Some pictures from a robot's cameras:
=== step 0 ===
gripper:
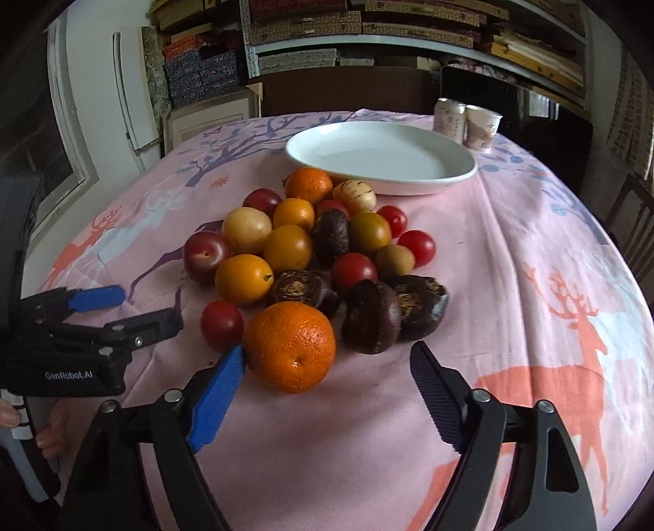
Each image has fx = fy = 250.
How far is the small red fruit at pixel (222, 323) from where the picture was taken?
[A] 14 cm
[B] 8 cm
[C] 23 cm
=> A
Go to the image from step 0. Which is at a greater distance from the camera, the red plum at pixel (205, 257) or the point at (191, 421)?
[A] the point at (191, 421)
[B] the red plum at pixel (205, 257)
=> B
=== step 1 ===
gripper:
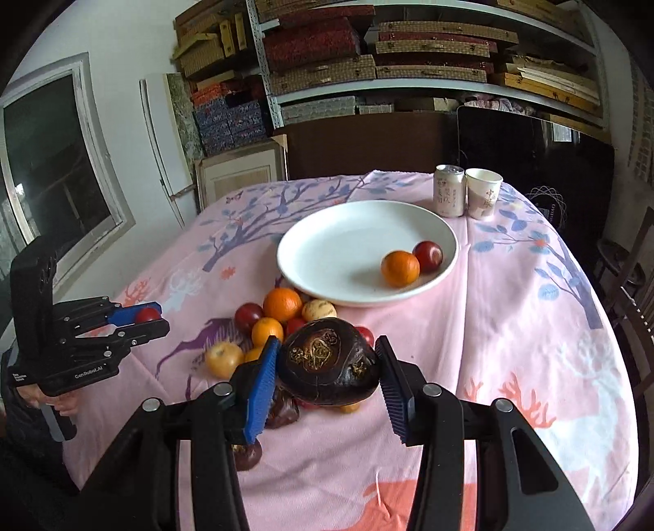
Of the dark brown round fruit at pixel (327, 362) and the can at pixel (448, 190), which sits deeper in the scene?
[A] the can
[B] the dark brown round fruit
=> A
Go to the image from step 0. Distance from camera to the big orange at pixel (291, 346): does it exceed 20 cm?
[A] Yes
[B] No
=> B
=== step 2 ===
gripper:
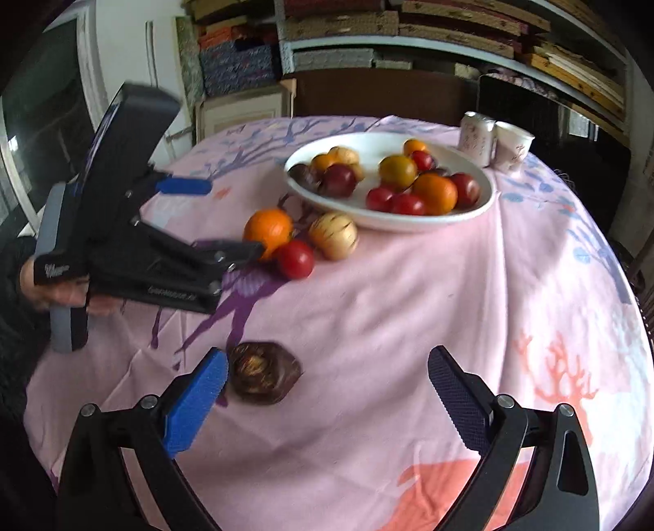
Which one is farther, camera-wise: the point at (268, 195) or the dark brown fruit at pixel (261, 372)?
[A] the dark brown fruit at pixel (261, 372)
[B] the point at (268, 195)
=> B
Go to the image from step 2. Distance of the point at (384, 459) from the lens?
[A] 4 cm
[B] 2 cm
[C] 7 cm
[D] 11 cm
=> D
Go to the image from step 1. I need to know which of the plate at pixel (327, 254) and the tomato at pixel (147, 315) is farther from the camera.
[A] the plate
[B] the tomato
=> A
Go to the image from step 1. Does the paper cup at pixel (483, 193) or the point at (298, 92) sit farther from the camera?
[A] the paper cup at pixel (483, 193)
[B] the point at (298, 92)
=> B
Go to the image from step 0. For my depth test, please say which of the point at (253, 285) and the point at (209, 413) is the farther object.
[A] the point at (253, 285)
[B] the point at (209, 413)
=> A
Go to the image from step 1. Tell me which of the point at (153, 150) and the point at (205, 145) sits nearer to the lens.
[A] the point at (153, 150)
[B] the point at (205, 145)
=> A
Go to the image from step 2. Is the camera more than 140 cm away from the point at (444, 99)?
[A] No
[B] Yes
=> A
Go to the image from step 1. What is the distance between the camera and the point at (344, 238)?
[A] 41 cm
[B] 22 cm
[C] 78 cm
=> A
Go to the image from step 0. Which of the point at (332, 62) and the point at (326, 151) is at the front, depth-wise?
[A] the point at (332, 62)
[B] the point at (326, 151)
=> B
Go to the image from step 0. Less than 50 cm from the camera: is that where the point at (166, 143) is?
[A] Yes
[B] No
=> B
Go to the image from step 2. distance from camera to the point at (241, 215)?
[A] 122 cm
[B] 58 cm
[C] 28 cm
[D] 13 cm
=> C
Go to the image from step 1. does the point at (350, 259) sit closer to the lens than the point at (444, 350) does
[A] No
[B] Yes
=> A
